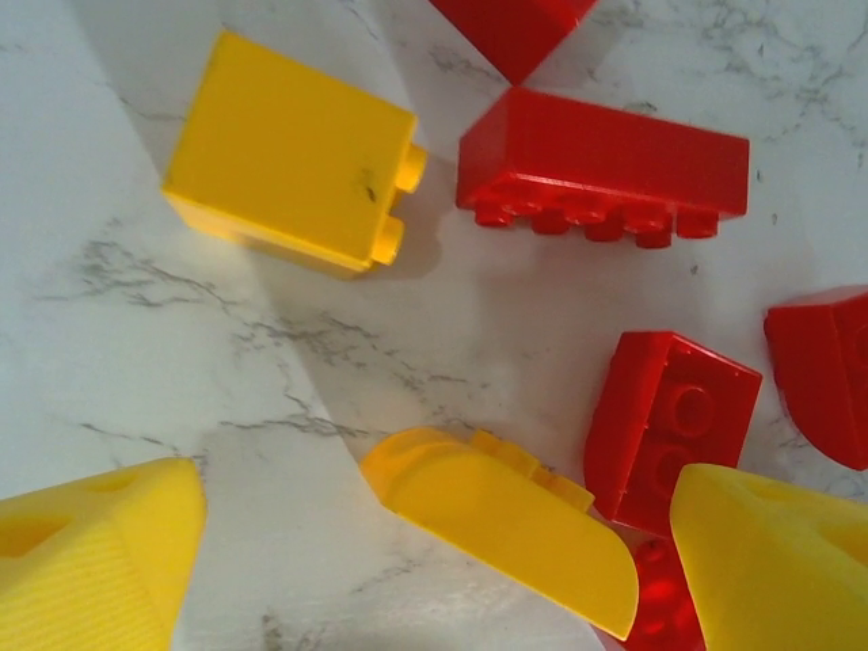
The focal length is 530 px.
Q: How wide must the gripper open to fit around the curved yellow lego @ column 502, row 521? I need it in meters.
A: 0.025 meters
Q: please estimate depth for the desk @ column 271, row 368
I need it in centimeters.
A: 12.4 centimeters
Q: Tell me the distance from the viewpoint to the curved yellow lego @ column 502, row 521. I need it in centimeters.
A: 10.7 centimeters
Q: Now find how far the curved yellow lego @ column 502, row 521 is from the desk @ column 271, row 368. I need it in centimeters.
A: 6.2 centimeters
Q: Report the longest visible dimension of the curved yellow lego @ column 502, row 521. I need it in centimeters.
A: 6.4 centimeters
